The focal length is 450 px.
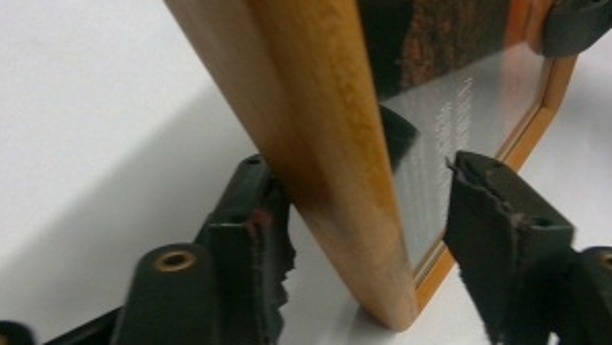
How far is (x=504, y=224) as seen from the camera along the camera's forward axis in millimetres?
76

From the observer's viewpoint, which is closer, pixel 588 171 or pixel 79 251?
pixel 79 251

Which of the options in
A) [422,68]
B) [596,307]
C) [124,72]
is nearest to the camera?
[596,307]

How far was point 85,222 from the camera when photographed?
6.67 inches

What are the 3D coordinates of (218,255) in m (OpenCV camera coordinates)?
(-0.014, 0.014, 0.076)

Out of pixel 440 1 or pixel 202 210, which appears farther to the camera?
pixel 202 210

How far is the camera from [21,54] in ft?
0.720

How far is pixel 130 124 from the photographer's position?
0.667 ft

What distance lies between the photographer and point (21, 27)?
0.231 m

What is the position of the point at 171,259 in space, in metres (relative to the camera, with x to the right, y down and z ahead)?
(-0.021, 0.014, 0.072)

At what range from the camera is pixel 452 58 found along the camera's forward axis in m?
0.090

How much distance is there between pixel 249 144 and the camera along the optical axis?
0.207 metres

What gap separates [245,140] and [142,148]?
0.145ft

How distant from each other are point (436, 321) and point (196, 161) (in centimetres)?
11.8

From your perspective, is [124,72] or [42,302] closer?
[42,302]

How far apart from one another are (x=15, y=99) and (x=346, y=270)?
17.5 cm

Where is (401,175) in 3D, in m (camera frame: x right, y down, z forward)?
(0.020, 0.001, 0.091)

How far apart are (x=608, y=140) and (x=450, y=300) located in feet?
0.528

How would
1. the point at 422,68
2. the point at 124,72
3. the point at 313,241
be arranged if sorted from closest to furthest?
1. the point at 422,68
2. the point at 313,241
3. the point at 124,72

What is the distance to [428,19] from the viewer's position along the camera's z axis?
75 millimetres

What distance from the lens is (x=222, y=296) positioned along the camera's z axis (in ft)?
0.254

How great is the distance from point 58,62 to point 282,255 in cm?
18.6

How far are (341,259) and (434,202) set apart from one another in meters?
0.039
